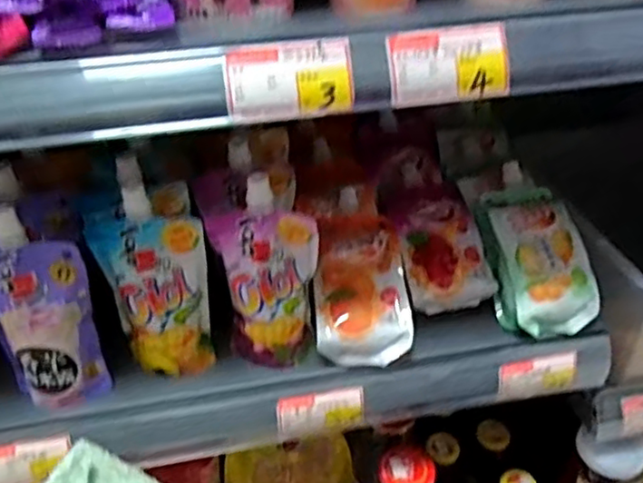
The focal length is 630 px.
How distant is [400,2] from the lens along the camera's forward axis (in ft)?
1.238

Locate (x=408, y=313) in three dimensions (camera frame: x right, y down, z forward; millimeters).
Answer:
(72, 60, 524)

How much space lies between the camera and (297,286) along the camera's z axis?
0.498 metres

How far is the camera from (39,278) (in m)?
0.452

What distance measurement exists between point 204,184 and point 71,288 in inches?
5.48

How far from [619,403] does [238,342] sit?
1.255ft

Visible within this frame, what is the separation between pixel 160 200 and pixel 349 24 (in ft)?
0.720

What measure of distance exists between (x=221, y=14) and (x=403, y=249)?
0.287m

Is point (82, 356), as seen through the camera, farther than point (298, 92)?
Yes

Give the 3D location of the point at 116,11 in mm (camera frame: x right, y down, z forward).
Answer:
(-113, -127, 349)

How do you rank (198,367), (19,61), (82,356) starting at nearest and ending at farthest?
1. (19,61)
2. (82,356)
3. (198,367)

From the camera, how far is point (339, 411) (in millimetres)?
523

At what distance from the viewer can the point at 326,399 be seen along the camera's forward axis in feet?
1.709

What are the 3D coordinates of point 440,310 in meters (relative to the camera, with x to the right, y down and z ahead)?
(0.107, 0.062, 0.569)

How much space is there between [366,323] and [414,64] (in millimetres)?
229

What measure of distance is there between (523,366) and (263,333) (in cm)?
22.6

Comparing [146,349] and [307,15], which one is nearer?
[307,15]

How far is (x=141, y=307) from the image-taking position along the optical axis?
49.1 cm

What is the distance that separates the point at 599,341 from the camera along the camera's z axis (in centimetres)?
55.0

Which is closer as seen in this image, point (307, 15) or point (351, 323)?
point (307, 15)

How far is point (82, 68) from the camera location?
34.9 centimetres

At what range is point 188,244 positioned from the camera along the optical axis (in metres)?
0.474

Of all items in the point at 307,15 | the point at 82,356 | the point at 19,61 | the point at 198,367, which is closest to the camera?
the point at 19,61
